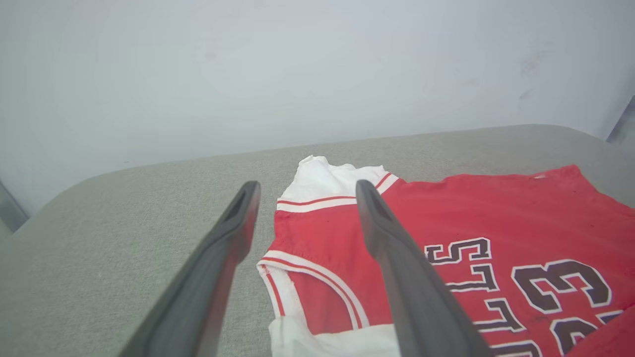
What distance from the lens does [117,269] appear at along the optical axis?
0.802ft

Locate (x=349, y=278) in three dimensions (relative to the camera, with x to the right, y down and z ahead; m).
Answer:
(0.030, 0.099, 0.222)

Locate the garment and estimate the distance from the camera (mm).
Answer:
(471, 228), 265 mm

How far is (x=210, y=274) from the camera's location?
65mm

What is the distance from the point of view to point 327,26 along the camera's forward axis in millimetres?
524

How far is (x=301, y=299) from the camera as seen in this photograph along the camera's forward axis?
0.695ft

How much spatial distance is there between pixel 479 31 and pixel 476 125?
260mm

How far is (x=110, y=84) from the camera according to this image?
51.1cm

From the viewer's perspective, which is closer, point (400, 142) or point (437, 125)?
point (400, 142)

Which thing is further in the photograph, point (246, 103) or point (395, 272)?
point (246, 103)

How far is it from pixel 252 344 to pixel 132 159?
2.009 ft

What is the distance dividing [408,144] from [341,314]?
34.5cm

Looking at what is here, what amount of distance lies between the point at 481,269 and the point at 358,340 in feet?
0.45

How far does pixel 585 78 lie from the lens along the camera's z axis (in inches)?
27.77

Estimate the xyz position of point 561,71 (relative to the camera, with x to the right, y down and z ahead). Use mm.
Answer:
(717, -292, 678)

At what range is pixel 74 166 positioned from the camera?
58.9cm

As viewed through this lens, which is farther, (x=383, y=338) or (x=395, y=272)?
(x=383, y=338)

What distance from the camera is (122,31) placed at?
0.47 m
